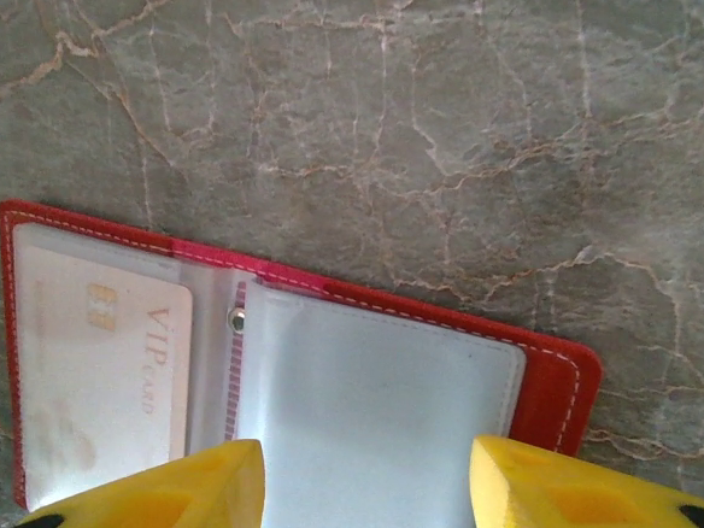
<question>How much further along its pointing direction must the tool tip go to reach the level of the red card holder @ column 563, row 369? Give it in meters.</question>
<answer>0.007 meters</answer>
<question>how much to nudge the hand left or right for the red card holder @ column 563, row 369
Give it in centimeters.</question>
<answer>right: 3.9 centimeters</answer>
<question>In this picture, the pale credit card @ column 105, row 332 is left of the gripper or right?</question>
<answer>left</answer>
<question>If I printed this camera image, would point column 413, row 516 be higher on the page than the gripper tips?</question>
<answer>no</answer>
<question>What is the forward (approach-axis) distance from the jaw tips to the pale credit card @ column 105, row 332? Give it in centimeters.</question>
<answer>3.4 centimeters</answer>
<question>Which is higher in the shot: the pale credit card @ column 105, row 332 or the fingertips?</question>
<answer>the pale credit card @ column 105, row 332</answer>
